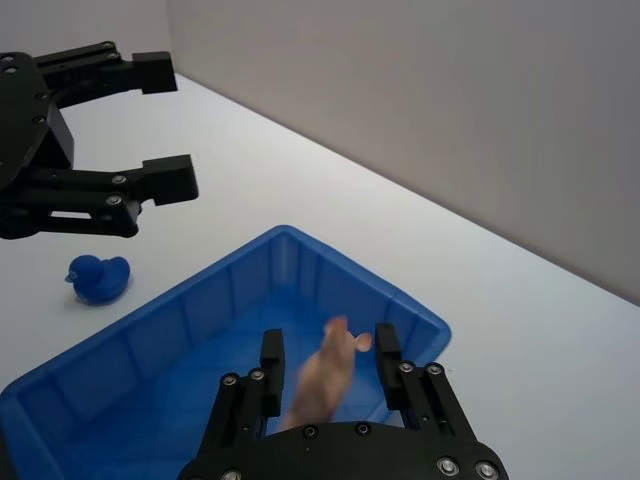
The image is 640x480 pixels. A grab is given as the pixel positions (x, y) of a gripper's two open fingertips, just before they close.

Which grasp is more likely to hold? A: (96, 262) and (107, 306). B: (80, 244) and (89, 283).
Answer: A

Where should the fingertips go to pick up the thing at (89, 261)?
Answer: [[52, 300], [147, 264]]

